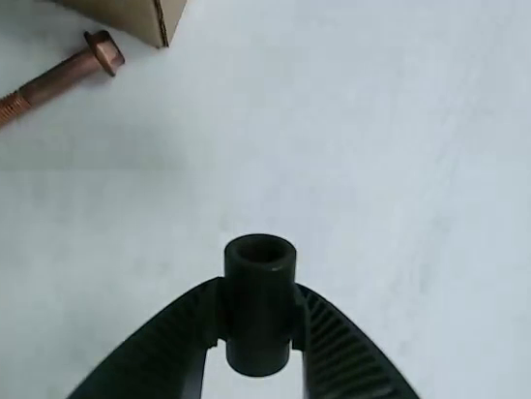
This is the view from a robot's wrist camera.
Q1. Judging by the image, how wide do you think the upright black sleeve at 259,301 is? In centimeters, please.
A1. about 2.2 cm

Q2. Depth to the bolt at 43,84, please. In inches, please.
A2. about 7.6 in

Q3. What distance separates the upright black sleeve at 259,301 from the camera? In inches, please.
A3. about 4.7 in

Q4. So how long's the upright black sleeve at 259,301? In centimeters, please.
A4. about 4.3 cm

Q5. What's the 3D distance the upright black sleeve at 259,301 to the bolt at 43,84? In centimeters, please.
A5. about 14.8 cm

